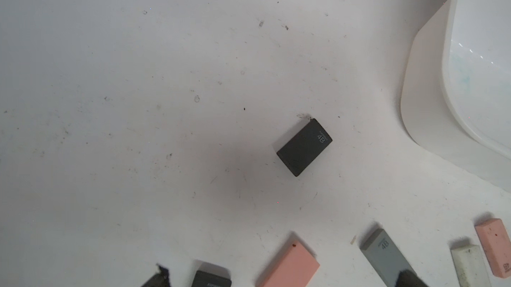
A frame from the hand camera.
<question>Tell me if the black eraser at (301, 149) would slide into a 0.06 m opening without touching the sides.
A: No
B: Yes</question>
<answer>B</answer>
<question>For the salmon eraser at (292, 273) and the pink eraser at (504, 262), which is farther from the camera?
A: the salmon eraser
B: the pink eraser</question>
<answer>B</answer>
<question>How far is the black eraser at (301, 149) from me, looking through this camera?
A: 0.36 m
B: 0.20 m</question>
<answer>B</answer>
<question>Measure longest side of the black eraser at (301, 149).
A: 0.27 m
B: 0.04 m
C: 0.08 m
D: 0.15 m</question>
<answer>B</answer>
